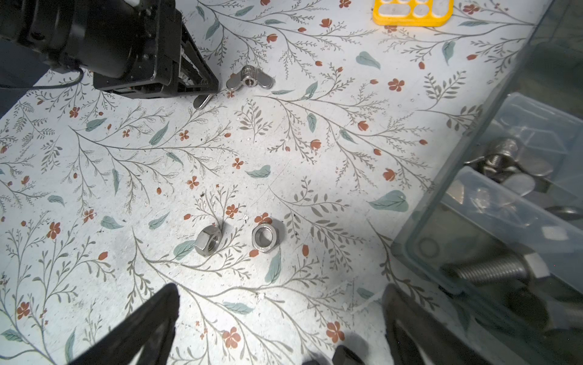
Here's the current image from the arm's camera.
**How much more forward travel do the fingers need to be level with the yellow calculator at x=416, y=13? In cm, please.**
23.2 cm

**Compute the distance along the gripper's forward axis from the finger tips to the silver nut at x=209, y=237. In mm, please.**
81 mm

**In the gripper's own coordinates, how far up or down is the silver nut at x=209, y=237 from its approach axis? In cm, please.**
4.1 cm down

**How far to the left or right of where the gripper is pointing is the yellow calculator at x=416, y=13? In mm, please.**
163 mm right

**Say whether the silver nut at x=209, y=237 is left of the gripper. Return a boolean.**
true

